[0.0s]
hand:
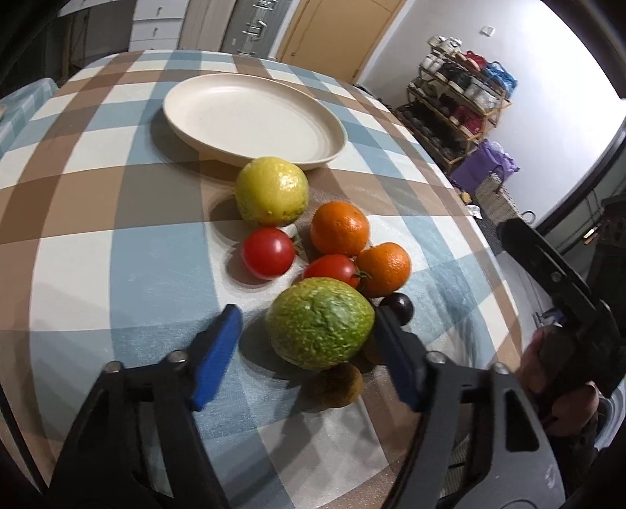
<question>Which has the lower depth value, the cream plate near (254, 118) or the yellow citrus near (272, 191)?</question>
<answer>yellow citrus</answer>
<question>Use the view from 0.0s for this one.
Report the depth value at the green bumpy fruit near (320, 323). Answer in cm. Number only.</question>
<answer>9.4</answer>
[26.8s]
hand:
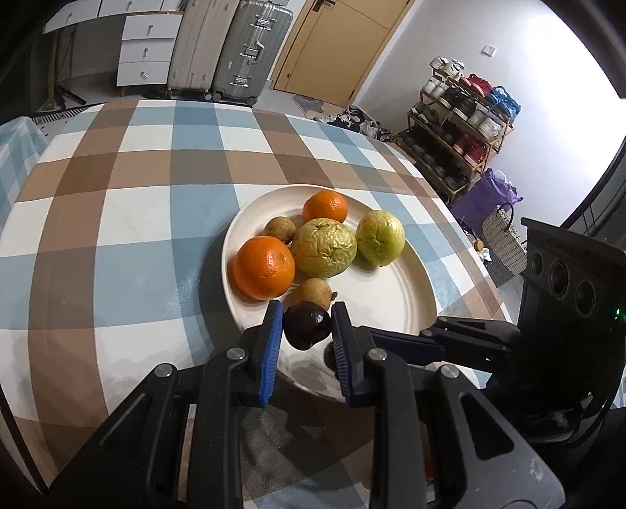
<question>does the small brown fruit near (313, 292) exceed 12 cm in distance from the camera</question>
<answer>yes</answer>
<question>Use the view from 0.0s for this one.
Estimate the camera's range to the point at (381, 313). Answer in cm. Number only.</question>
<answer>10.4</answer>
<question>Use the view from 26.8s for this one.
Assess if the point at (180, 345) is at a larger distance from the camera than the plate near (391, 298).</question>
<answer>no</answer>
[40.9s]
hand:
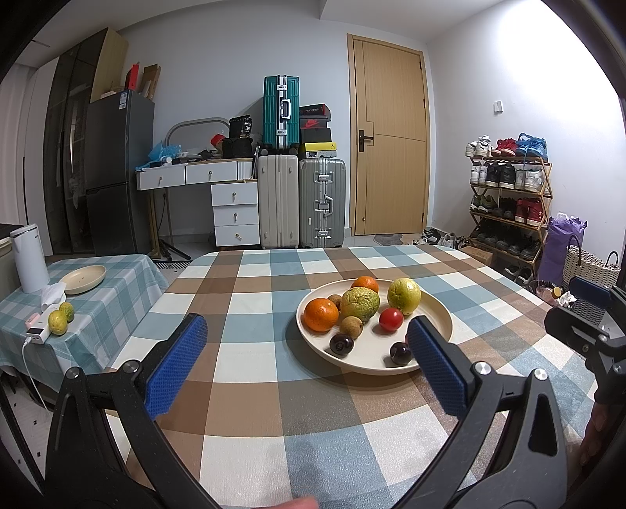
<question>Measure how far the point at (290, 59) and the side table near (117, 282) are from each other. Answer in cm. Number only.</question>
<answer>232.7</answer>
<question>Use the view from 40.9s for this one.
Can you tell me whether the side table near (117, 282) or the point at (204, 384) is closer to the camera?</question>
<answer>point at (204, 384)</answer>
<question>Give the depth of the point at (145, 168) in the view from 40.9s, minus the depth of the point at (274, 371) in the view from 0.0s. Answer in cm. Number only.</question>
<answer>135.8</answer>
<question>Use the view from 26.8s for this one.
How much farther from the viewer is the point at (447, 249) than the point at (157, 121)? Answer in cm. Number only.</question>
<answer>9.2</answer>
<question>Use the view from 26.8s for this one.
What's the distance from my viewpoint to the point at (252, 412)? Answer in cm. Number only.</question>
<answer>11.8</answer>
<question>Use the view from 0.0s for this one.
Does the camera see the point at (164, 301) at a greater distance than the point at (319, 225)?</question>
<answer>no</answer>
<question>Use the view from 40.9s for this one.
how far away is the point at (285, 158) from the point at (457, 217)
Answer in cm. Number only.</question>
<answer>176.7</answer>
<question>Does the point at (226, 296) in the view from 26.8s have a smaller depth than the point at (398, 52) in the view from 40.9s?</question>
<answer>yes</answer>
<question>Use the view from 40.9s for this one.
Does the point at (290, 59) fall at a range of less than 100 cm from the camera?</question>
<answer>no</answer>
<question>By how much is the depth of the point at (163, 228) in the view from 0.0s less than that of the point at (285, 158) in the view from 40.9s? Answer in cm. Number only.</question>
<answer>151.9</answer>
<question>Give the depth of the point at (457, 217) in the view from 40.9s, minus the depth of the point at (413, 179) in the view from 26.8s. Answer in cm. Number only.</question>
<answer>162.8</answer>
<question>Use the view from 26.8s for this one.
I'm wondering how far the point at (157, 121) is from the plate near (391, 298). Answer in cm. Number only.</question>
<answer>35.8</answer>
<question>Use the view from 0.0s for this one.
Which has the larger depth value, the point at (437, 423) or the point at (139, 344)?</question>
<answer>point at (139, 344)</answer>
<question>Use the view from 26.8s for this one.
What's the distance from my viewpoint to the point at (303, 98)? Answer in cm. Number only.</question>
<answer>199.7</answer>
